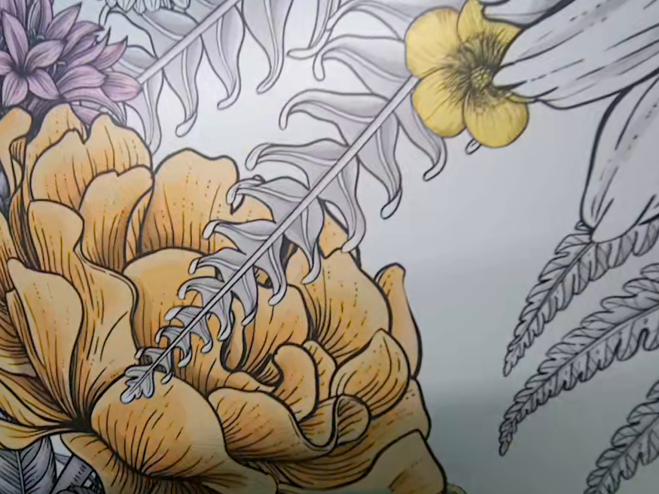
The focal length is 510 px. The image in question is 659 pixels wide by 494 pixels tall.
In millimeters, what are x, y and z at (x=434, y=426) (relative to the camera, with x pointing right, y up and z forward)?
(59, -97, 297)

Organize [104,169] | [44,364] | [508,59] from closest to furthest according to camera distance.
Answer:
[508,59], [104,169], [44,364]

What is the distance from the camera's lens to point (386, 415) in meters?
0.299

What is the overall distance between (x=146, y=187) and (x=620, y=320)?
265 mm

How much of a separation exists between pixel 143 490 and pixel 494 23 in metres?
0.338

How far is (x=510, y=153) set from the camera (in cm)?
26.2

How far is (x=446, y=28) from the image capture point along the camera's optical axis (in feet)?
0.836

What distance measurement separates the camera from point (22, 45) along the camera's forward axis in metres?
0.283

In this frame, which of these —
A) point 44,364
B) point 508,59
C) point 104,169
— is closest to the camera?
point 508,59

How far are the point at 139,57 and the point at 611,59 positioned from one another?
0.790 ft

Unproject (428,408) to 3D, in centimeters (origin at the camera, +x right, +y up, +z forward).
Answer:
(5.6, -8.7, 29.5)

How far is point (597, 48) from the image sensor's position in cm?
24.7

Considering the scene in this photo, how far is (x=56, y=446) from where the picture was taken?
1.096ft

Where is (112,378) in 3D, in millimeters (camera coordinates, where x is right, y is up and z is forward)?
(-140, -79, 316)

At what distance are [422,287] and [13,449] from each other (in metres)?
0.299

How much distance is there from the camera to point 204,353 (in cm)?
30.6

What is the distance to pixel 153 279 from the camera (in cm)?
30.0

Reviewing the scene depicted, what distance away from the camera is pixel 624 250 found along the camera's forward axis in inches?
10.32

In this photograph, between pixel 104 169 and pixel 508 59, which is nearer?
pixel 508 59

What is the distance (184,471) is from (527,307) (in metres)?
0.233

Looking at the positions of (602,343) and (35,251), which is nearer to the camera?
(602,343)

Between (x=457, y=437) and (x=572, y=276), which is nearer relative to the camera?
(x=572, y=276)

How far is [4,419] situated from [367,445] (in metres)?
0.248
